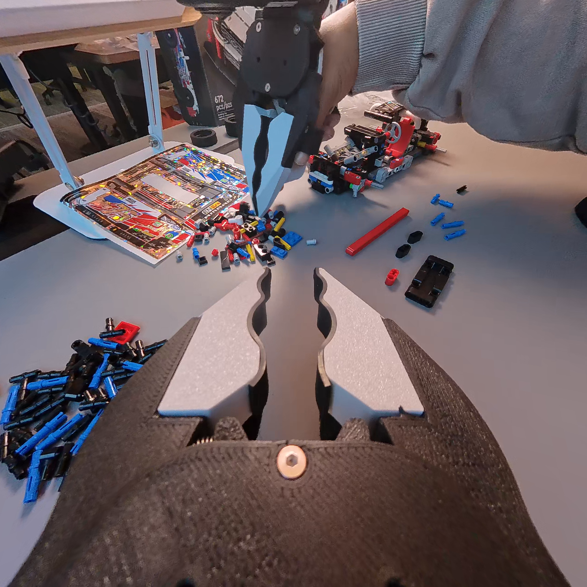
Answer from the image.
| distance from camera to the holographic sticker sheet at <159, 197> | 30.6 cm |
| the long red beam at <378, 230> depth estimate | 25.8 cm |
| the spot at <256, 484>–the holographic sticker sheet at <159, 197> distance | 34.2 cm |
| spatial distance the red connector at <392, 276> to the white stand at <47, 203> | 41.3 cm |
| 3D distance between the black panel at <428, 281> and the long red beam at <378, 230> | 7.5 cm |
